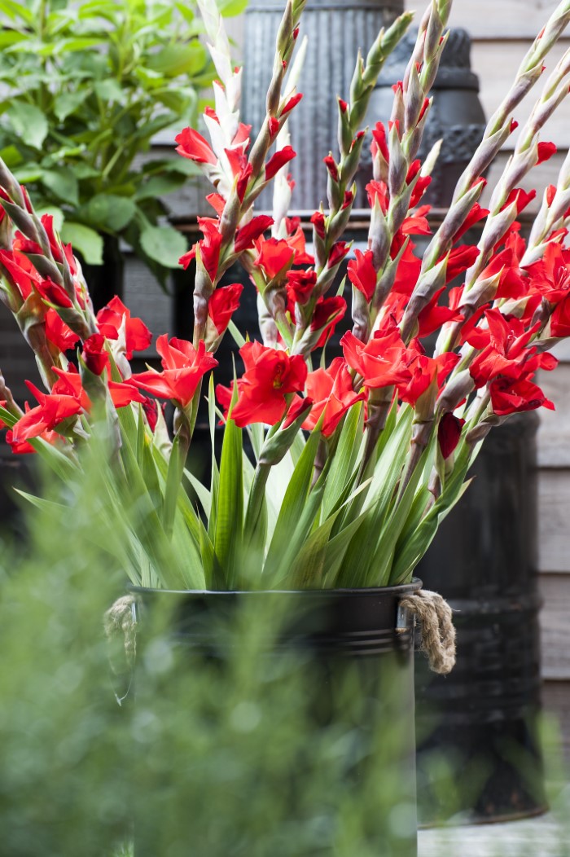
What's the distance from my viewpoint to the green leaf at (230, 505) in cm? Return JSON.
Answer: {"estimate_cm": 157}
1 cm of clearance, enough for the green leaf at (230, 505)? Return JSON.
Answer: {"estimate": false}
Tell me how far into the scene the red gladiolus flower at (265, 384) sits, measured from the camera. (in cm) Return JSON.
Answer: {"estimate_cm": 146}
